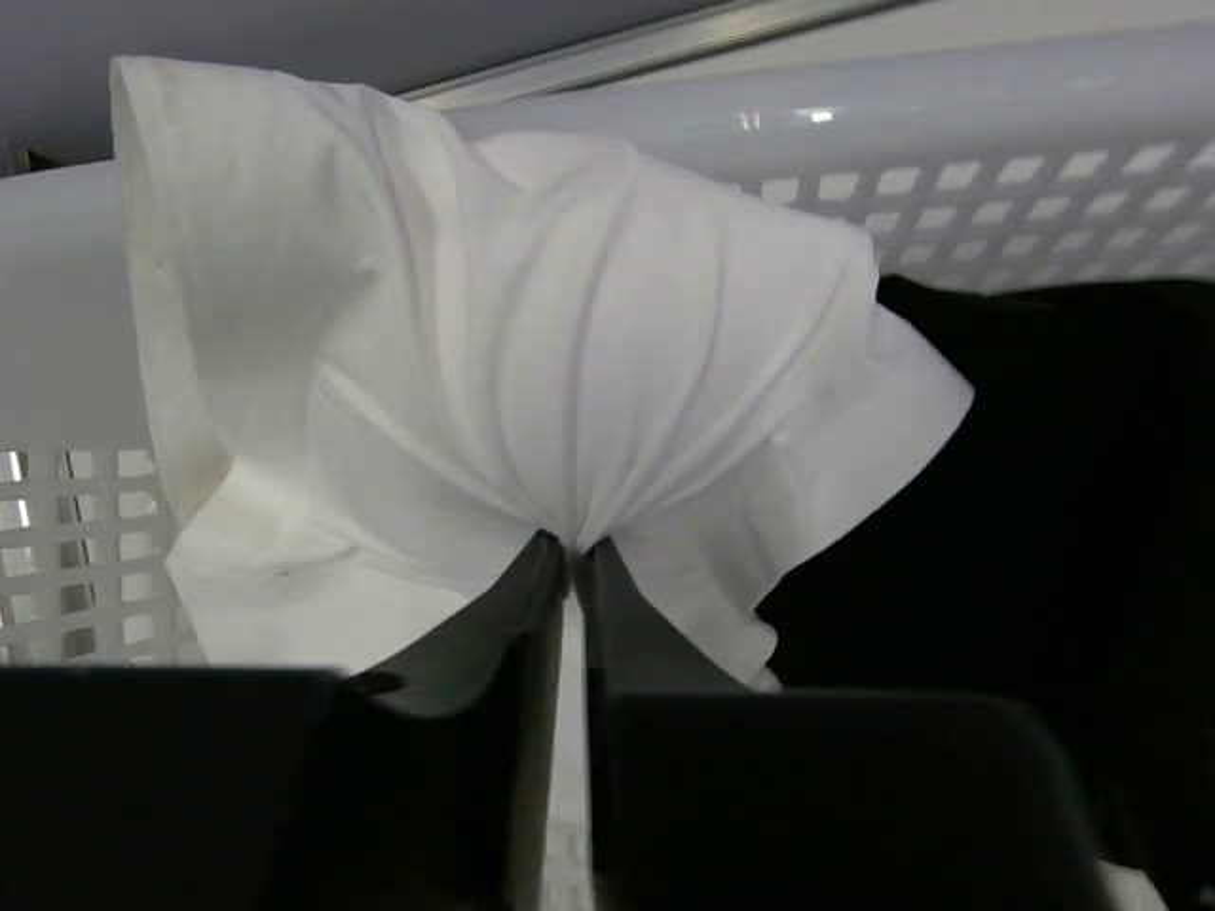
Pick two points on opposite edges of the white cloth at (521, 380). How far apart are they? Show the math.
Real size ≈ 16.7 cm
Edge pixels: (142, 358), (966, 406)
Size in the image = √((966 - 142)² + (406 - 358)²) = 825 px
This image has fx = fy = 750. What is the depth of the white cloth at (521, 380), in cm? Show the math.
Depth = focal length × real size / size in the image = 750 × 16.7 / 825 = 15.2 cm
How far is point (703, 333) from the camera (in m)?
0.14
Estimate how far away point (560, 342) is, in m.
0.13
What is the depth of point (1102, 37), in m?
0.12
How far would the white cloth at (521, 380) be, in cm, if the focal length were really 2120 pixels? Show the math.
Depth = focal length × real size / size in the image = 2120 × 16.7 / 825 = 42.9 cm
